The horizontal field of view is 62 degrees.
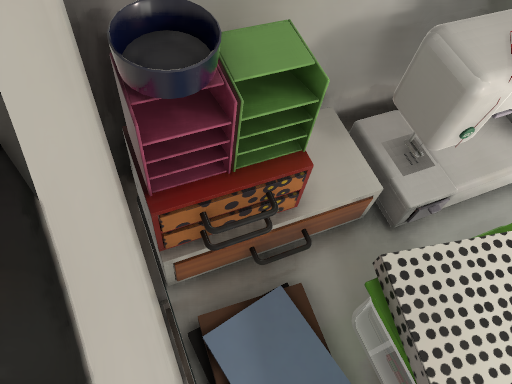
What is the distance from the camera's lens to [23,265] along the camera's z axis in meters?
0.459

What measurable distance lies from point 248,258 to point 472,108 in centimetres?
35.0

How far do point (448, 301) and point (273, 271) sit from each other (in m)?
0.241

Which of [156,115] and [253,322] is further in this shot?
[253,322]

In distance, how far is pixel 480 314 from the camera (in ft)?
1.506

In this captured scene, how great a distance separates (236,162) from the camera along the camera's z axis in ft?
1.556

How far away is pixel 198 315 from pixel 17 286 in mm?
234

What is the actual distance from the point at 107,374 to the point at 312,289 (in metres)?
0.610

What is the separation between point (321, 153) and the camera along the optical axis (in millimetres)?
623

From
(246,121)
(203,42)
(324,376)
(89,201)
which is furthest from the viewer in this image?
(324,376)

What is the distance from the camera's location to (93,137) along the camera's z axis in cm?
10.2

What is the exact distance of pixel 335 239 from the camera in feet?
2.150

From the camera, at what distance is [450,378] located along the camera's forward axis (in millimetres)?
422

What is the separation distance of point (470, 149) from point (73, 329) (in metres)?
0.660

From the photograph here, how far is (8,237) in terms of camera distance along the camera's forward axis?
0.437 metres

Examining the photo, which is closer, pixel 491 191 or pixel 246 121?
pixel 246 121

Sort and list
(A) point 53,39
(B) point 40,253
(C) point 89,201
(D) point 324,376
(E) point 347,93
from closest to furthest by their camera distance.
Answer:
(C) point 89,201 < (A) point 53,39 < (D) point 324,376 < (B) point 40,253 < (E) point 347,93

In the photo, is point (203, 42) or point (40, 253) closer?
point (203, 42)

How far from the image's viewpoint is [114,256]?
51 millimetres

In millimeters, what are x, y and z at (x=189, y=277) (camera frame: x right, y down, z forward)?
(-93, 119, 594)

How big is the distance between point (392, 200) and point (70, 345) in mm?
495

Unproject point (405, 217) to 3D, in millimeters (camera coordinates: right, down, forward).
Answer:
(225, 38, 643)

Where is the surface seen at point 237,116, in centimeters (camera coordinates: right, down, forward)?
(-1.7, -7.0, 39.5)
